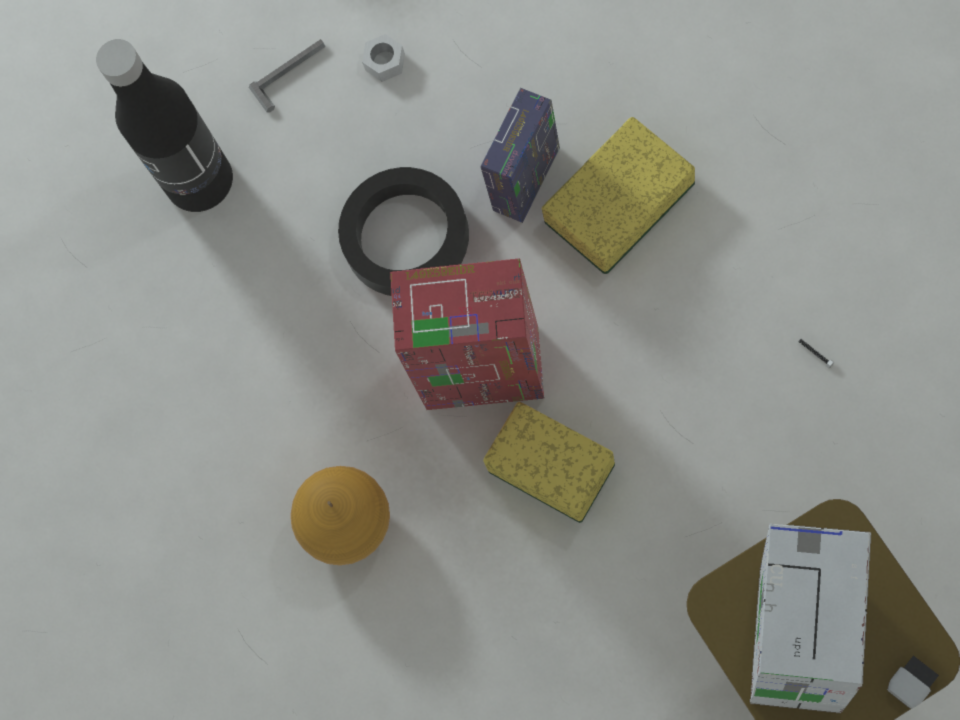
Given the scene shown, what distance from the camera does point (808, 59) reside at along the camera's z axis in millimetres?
1498

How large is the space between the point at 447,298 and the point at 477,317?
2.7 cm

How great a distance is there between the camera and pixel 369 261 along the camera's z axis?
1464 mm

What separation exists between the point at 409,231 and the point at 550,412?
19.8 centimetres

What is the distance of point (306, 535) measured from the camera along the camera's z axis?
136.6 cm

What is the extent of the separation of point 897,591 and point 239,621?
0.512 meters

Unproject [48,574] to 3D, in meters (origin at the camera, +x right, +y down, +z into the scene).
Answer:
(-0.348, 0.173, 1.442)

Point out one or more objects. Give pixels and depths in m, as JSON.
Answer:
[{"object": "nut", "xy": [381, 47], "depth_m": 1.537}, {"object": "sponge", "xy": [549, 461], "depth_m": 1.383}]

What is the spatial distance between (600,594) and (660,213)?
314 mm

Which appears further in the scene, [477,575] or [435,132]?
[435,132]

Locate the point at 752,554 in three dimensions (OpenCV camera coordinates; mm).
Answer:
(192, 137, 1260)

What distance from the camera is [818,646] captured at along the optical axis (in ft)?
3.536

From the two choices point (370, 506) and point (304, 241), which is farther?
point (304, 241)

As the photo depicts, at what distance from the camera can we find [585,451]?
1.382 meters

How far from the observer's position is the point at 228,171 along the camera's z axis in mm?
1512

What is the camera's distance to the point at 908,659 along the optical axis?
122.7 cm

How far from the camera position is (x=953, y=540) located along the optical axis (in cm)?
136.9
